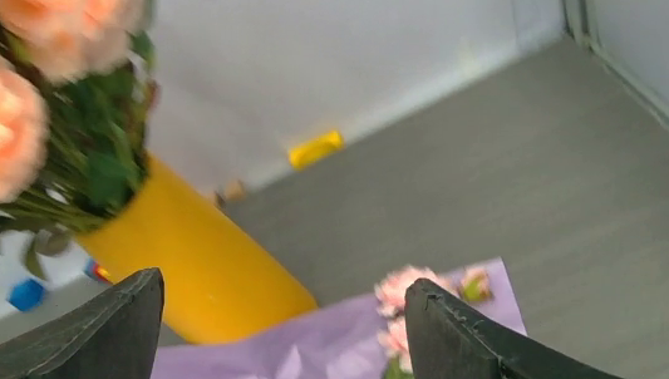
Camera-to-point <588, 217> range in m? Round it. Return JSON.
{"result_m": 0.53}
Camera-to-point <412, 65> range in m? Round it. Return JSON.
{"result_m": 0.72}
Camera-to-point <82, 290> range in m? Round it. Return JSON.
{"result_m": 0.79}
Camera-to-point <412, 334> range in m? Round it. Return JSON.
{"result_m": 0.14}
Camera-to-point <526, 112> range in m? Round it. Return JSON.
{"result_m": 0.65}
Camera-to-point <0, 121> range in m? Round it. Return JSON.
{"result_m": 0.22}
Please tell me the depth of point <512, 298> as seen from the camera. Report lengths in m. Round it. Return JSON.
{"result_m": 0.51}
